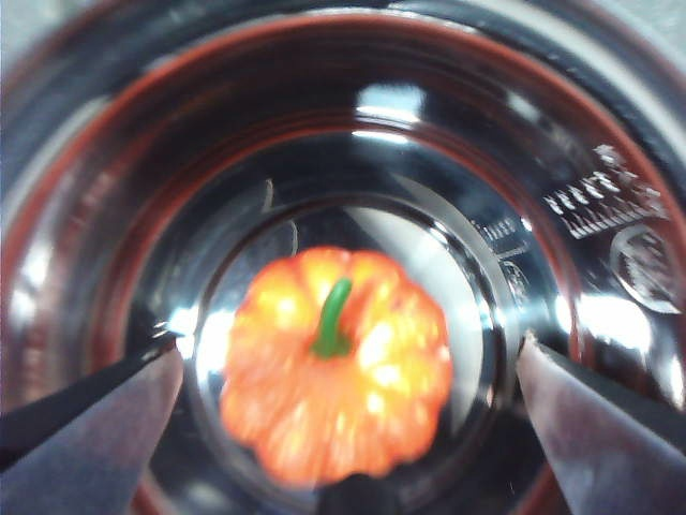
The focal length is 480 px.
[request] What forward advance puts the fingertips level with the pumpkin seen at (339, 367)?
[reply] 1.0 cm
